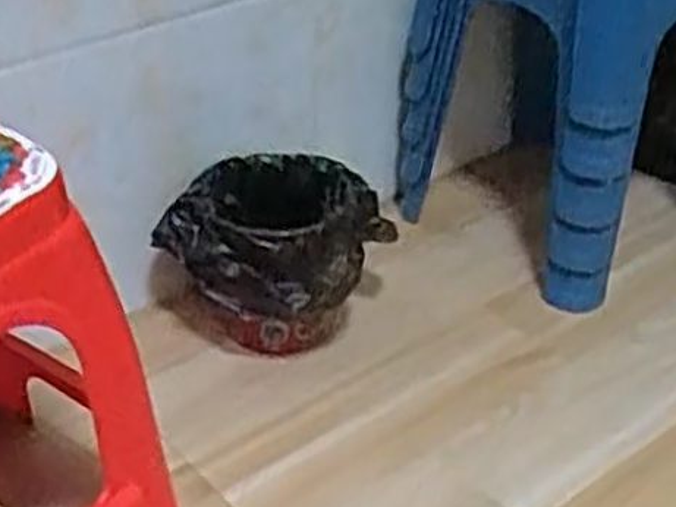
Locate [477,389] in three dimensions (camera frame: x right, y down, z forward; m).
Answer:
(0.160, 0.156, 1.238)

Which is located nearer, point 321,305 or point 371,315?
point 321,305

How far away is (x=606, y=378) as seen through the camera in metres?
1.25

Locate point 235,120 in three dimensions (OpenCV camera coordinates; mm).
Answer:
(-144, -185, 1480)

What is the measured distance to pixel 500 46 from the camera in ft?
4.67

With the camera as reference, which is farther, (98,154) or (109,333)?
(98,154)

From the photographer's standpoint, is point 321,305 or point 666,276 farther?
point 666,276

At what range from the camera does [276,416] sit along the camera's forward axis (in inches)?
48.73

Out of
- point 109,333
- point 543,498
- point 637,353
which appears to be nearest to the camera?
point 109,333

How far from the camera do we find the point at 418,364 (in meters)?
1.28

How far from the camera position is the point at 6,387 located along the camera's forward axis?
3.784 ft

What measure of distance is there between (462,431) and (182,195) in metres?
0.41

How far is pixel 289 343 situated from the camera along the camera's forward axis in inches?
50.83

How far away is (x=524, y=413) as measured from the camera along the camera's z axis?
4.031 ft

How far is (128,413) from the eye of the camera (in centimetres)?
91.8

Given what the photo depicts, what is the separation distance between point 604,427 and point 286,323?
1.236 ft

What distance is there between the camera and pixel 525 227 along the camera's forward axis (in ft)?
4.64

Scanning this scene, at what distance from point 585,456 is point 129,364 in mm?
547

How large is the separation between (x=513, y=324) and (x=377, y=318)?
0.17 m

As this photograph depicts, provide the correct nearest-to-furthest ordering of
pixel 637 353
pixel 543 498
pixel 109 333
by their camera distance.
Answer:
pixel 109 333 < pixel 543 498 < pixel 637 353

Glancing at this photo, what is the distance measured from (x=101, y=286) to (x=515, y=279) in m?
0.66

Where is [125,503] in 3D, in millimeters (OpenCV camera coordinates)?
(-193, 227, 957)
